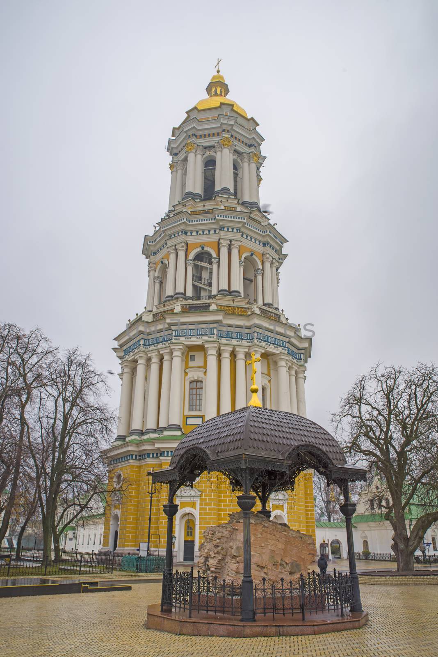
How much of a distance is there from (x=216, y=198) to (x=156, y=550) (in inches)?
968

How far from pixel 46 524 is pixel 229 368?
13.3m

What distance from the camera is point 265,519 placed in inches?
471

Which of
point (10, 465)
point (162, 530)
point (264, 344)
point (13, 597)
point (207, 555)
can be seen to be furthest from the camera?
point (264, 344)

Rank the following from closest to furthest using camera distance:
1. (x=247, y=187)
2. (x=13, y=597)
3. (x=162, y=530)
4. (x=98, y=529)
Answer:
1. (x=13, y=597)
2. (x=162, y=530)
3. (x=247, y=187)
4. (x=98, y=529)

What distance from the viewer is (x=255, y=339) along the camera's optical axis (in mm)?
32219

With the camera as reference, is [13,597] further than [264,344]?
No

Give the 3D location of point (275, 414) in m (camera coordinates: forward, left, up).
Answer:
(11.64, -1.28, -1.96)

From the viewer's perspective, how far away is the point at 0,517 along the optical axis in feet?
126

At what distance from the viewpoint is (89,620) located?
432 inches

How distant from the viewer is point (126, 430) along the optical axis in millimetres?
33188

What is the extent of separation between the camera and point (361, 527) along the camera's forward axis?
50375 mm

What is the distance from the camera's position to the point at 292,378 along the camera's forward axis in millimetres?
34719

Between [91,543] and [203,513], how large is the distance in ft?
108

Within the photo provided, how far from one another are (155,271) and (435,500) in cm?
2456

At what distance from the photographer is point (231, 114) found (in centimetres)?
4206

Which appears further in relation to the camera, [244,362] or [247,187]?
[247,187]

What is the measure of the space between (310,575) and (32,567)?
17.3 m

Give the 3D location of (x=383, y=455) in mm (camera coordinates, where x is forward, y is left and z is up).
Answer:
(23531, -7537, -5806)

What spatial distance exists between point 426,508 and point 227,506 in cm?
1151

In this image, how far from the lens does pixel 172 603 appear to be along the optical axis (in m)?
10.8

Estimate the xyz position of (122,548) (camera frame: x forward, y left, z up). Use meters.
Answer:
(28.47, 5.34, -12.21)
